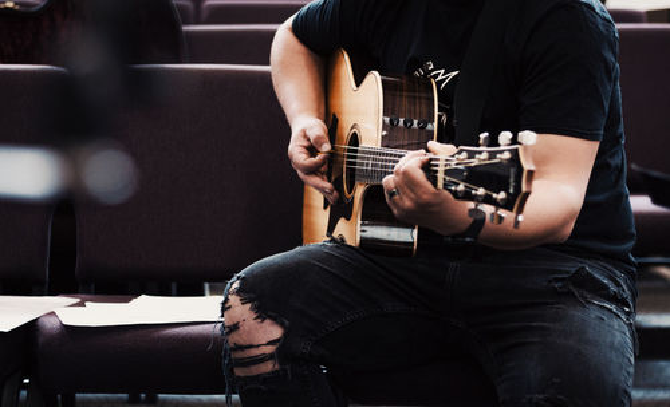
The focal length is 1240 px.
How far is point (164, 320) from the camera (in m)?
2.082
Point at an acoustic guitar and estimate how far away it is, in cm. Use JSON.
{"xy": [383, 143], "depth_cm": 191.5}
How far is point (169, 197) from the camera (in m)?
2.432
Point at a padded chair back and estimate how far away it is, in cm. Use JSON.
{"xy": [197, 182], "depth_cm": 243.7}
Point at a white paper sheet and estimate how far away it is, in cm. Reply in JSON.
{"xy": [144, 312], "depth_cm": 214.1}
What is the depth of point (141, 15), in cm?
312.9
